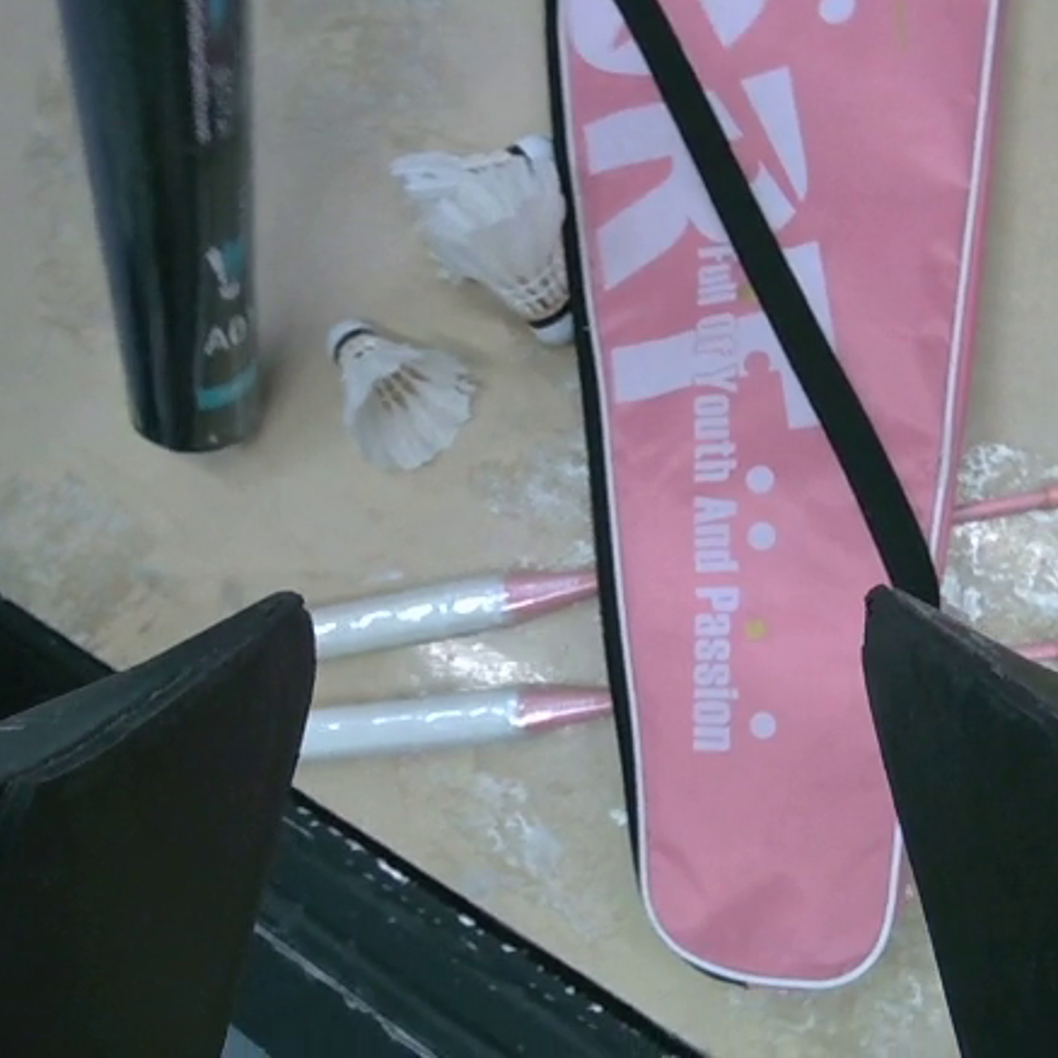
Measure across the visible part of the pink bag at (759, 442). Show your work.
Real span ≈ 15.8 cm
Opposite edges: (590, 442), (957, 442)
Span in pixels = 957 - 590 = 367 px
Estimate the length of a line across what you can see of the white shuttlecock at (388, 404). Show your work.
Real span ≈ 6.1 cm
Opposite edges: (369, 460), (410, 346)
Span in pixels = √((410 - 369)² + (460 - 346)²) = 121 px
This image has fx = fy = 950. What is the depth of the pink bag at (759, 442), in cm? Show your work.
Distance = focal length × real span / span in pixels = 950 × 15.8 / 367 = 40.9 cm
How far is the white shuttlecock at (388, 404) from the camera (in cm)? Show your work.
Distance = focal length × real span / span in pixels = 950 × 6.1 / 121 = 47.9 cm
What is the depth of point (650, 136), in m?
0.451
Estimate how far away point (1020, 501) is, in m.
0.395
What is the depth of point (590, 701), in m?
0.429
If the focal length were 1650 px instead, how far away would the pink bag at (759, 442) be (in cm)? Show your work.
Distance = focal length × real span / span in pixels = 1650 × 15.8 / 367 = 71.0 cm
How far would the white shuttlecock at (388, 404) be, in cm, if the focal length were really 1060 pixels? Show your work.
Distance = focal length × real span / span in pixels = 1060 × 6.1 / 121 = 53.4 cm
